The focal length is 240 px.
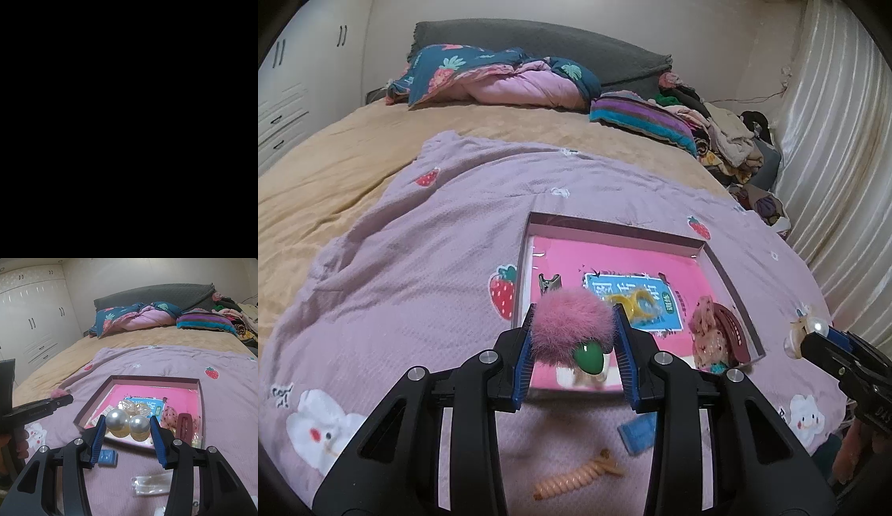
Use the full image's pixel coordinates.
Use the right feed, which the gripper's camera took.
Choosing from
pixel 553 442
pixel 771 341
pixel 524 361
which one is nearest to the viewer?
pixel 524 361

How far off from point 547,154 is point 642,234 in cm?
31.9

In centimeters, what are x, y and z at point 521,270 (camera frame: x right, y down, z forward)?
(-5.7, 1.8, 25.7)

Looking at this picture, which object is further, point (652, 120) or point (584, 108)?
point (584, 108)

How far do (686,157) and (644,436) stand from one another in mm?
1152

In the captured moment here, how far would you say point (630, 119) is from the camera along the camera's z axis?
1.024 metres

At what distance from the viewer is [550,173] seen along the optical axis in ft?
1.573

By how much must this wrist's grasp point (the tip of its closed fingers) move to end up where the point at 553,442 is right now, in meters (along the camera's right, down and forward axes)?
(-0.017, 0.122, 0.028)

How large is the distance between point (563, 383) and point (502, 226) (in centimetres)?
22.0

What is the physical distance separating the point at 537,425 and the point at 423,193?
0.354m

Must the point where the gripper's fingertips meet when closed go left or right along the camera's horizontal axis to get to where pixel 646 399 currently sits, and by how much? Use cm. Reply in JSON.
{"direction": "right", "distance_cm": 2.1}

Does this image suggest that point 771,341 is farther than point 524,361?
Yes

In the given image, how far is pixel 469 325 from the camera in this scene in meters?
0.218

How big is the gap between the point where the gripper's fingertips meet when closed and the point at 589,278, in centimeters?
17.7

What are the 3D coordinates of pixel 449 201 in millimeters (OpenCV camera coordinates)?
(-191, -80, 333)

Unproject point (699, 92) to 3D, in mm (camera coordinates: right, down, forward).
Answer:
(1147, -1480, 1667)

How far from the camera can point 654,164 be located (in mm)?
775

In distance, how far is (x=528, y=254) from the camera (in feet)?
1.021

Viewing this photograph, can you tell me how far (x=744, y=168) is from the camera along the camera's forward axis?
1.469 m

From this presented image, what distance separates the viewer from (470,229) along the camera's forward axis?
30.6cm

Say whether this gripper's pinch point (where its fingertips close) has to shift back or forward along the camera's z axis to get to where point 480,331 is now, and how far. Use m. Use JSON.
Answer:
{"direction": "forward", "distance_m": 0.088}

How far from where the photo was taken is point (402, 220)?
10.68 inches

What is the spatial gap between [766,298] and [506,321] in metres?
0.465

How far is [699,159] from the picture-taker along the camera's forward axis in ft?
4.826

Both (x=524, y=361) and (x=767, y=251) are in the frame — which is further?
(x=767, y=251)

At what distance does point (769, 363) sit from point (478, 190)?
1.798 feet

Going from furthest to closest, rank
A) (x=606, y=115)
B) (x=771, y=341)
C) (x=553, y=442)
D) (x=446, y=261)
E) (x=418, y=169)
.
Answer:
(x=606, y=115) → (x=418, y=169) → (x=771, y=341) → (x=446, y=261) → (x=553, y=442)
